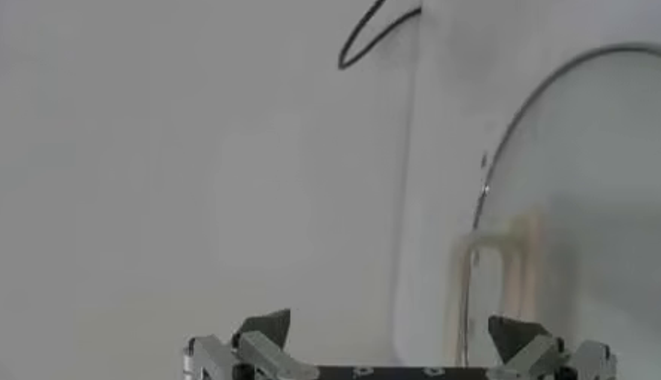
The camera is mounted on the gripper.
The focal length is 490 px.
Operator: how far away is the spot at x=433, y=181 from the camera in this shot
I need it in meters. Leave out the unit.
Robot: 0.536
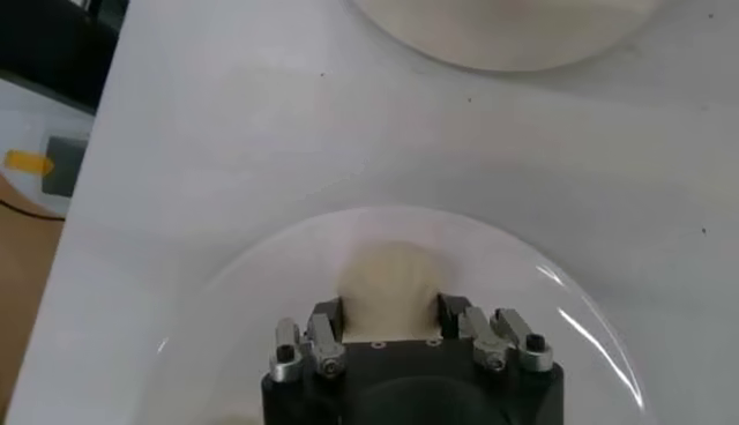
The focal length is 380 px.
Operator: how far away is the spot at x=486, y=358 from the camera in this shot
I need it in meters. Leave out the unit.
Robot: 0.147
